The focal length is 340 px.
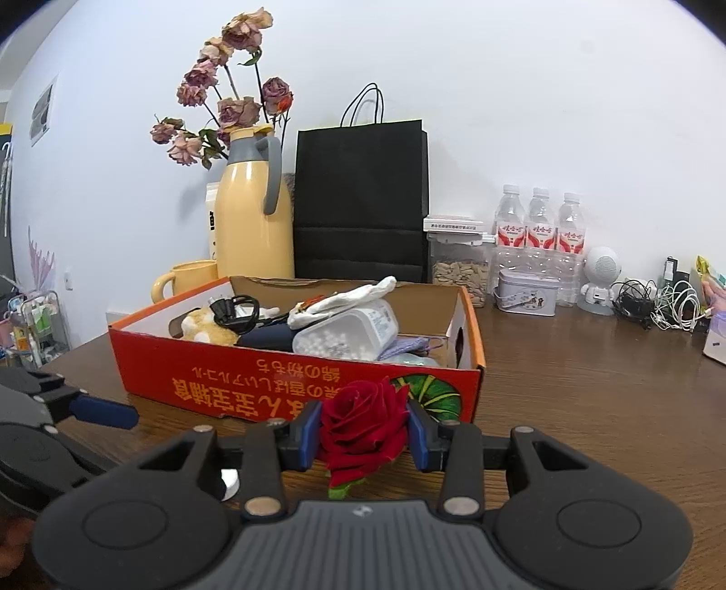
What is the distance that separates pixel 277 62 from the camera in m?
0.62

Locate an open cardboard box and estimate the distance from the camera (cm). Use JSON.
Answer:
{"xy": [281, 381], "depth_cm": 22.1}

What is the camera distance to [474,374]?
19.1 centimetres

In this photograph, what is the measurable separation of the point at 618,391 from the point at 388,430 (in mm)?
310

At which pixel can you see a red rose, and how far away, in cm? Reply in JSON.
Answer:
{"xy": [361, 425], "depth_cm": 12.5}

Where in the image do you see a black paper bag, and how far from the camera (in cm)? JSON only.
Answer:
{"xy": [360, 200], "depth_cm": 58.4}

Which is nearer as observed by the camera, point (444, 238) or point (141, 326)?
point (141, 326)

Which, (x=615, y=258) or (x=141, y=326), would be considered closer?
(x=141, y=326)

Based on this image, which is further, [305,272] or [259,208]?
[305,272]

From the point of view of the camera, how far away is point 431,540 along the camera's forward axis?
1.84 inches

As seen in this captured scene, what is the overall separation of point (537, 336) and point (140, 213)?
1.14m

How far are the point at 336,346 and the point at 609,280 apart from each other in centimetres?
58.7

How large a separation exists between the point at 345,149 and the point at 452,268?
0.29 metres

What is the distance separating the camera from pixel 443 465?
92 mm

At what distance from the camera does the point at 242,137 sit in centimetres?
47.5

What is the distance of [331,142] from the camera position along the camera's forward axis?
1.869ft

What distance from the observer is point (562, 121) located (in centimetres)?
50.5

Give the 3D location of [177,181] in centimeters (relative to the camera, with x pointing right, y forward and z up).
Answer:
(-54.2, 80.5, 42.4)

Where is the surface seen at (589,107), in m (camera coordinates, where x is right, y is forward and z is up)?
(0.470, 0.470, 0.458)

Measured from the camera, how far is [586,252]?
56.4 cm
